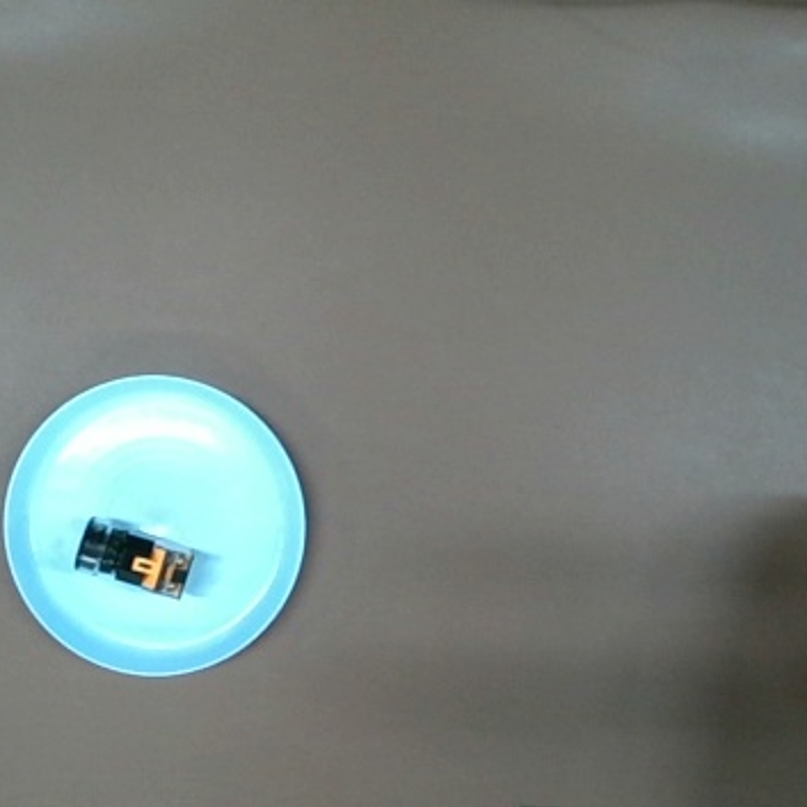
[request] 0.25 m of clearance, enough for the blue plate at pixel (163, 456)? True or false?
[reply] True
